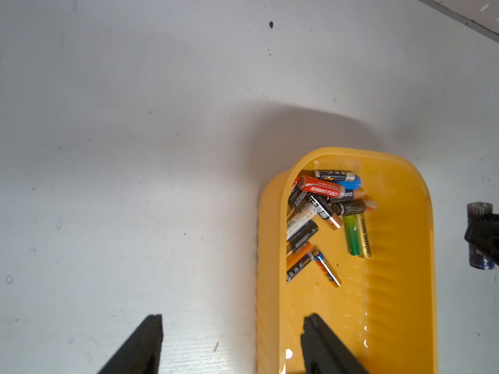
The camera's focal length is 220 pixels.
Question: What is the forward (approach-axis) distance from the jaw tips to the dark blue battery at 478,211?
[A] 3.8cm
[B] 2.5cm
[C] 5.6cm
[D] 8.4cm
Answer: D

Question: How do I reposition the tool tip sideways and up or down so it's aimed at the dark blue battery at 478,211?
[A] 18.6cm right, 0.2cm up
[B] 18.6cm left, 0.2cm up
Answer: A

